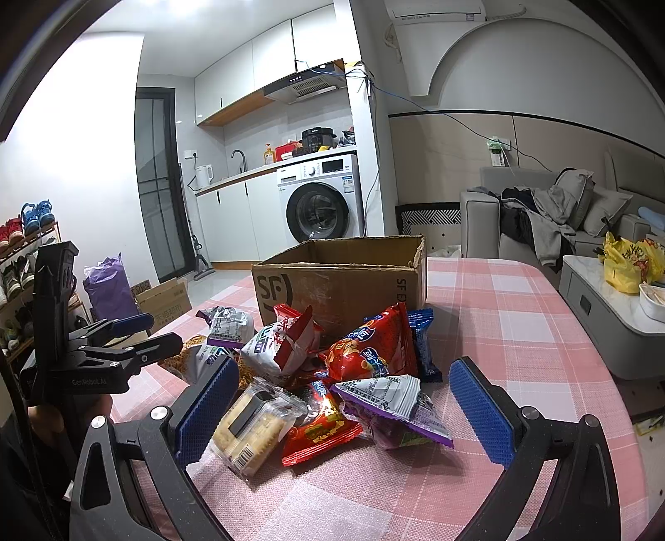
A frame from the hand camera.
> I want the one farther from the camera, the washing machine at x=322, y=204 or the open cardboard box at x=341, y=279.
the washing machine
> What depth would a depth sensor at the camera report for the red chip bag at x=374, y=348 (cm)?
24.0 centimeters
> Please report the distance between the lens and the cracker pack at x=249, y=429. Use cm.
19.8 centimeters
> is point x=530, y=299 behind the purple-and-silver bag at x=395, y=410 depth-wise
yep
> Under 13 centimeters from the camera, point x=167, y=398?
nope
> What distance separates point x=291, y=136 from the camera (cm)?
270.7 centimeters
